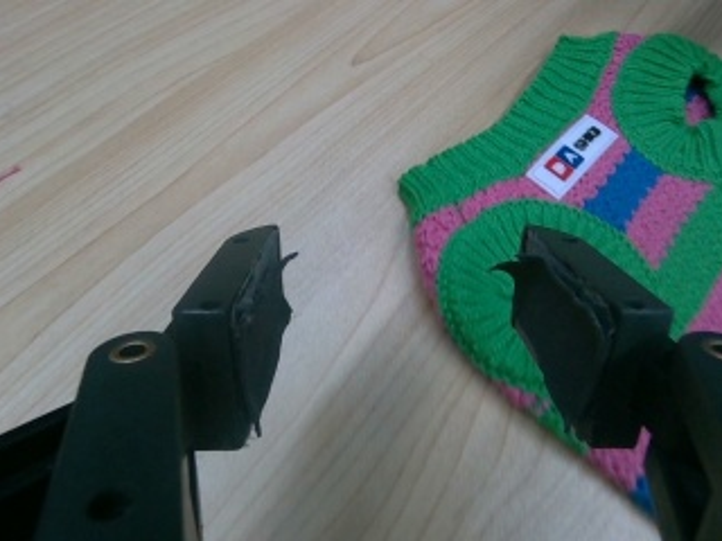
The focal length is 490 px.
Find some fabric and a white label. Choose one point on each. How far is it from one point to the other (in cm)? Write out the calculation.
Fabric: at (705, 199), depth ≈ 16.4 cm
White label: at (583, 143), depth ≈ 17.3 cm
Difference across the image ≈ 4.3 cm
Depth difference = 17.3 - 16.4 = 0.9 cm
Straight-line distance = √(difference across the image² + depth difference²) = √(4.3² + 0.9²) = 4.4 cm
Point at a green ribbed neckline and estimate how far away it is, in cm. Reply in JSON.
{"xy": [492, 156], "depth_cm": 17.3}
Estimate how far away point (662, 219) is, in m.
0.160
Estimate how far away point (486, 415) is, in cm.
13.4
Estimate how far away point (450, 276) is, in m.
0.146
